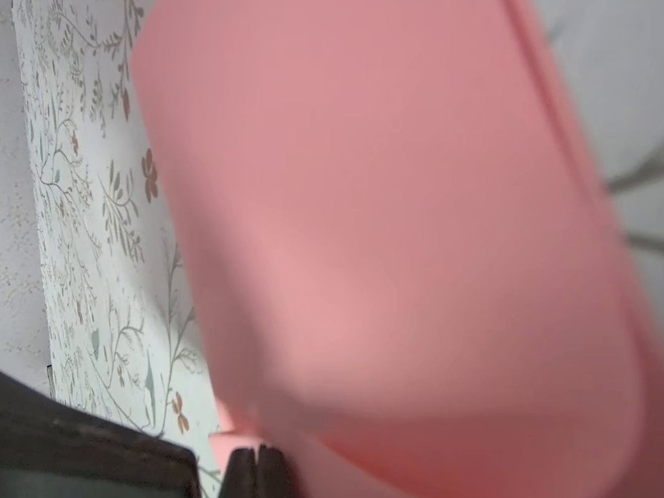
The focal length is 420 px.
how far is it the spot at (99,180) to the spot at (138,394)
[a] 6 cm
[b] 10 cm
[b] 10 cm

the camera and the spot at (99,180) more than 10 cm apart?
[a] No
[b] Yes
[b] Yes

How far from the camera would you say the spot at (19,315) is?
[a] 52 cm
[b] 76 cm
[a] 52 cm

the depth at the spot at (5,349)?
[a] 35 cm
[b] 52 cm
[b] 52 cm

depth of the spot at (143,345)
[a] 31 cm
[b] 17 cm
[b] 17 cm

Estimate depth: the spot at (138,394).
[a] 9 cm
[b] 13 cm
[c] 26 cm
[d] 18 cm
[d] 18 cm

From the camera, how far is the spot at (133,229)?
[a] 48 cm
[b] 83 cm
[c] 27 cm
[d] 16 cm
[d] 16 cm

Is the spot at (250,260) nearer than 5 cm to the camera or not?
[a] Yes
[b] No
[b] No

